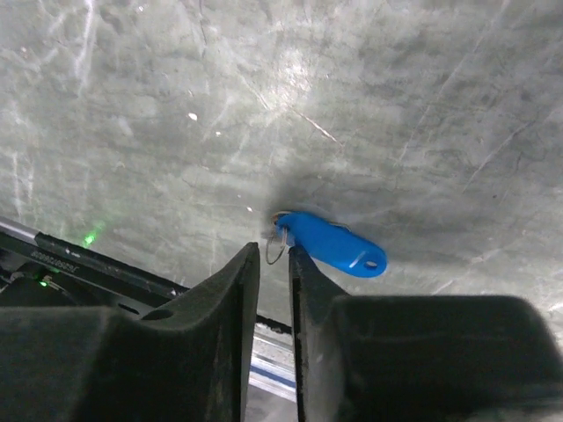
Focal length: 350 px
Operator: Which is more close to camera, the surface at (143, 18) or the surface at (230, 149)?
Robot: Should be the surface at (143, 18).
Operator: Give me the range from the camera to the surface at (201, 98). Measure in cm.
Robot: 12.1 centimeters, roughly.
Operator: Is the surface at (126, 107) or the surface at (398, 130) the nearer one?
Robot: The surface at (398, 130) is nearer the lens.
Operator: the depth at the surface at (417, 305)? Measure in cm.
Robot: 3.8 centimeters, roughly.
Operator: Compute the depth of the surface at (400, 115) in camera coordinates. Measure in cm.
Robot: About 10.4 centimeters.
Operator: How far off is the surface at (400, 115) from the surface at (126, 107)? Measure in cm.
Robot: My estimate is 10.2 centimeters.
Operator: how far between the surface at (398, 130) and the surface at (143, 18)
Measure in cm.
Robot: Best guess: 8.8 centimeters.
